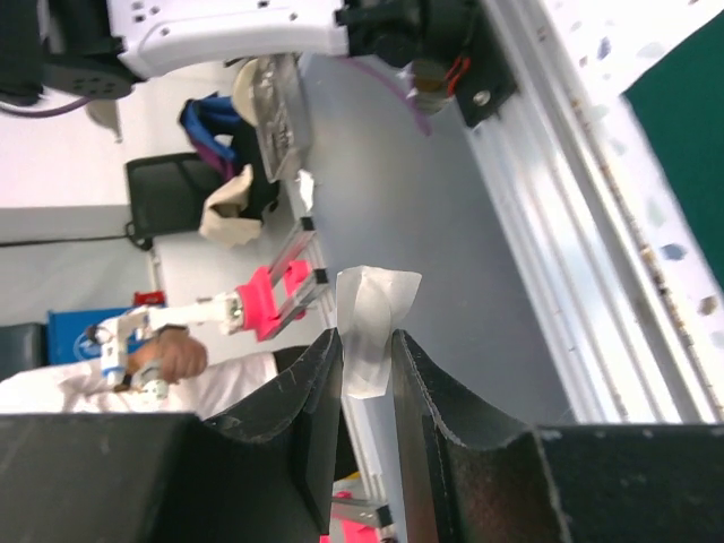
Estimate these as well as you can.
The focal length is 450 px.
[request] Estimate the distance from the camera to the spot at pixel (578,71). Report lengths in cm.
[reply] ~36.3 centimetres
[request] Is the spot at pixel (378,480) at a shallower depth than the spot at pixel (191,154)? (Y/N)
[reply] Y
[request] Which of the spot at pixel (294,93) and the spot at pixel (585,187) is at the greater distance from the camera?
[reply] the spot at pixel (294,93)
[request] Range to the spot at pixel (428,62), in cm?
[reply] ~50.3 centimetres
